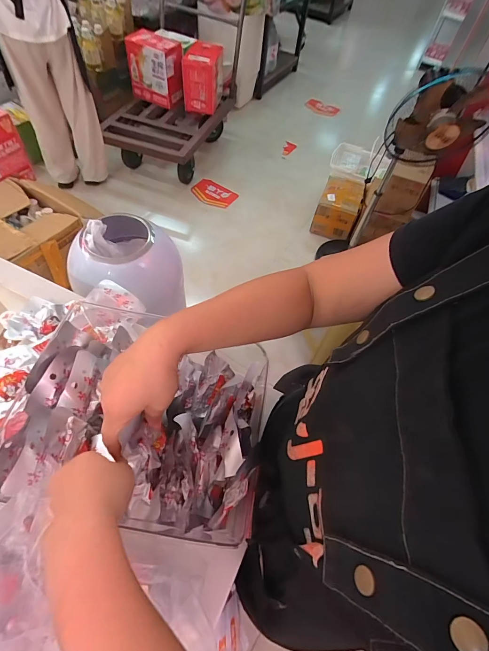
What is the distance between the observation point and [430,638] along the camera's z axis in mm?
155

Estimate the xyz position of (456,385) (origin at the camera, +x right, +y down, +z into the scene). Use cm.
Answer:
(13.2, 3.8, 19.9)

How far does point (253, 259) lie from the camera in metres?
1.74

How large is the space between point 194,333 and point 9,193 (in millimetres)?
1545

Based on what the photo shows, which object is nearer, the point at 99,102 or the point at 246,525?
the point at 246,525

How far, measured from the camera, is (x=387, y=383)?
0.806ft

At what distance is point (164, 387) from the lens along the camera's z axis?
1.023 ft

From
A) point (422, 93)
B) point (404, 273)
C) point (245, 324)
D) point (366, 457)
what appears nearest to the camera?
point (366, 457)

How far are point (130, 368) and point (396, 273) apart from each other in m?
0.26

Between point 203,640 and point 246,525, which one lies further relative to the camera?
point 246,525

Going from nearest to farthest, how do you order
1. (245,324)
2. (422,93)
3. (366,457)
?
(366,457)
(245,324)
(422,93)

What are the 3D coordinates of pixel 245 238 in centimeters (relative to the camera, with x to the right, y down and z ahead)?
(0.4, -48.1, 177.2)

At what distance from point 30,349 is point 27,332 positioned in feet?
0.14

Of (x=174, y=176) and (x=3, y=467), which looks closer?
(x=3, y=467)

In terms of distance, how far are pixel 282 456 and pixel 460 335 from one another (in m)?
0.22

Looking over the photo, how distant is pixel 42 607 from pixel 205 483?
0.606 feet

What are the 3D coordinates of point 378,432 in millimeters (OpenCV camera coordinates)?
(100, 80, 239)

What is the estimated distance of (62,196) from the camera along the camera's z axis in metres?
1.37

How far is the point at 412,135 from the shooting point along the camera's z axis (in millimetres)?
1044

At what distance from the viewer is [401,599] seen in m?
0.17

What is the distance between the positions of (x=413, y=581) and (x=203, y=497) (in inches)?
9.18

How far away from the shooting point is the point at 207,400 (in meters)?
0.44

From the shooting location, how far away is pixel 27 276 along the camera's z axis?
0.63 m
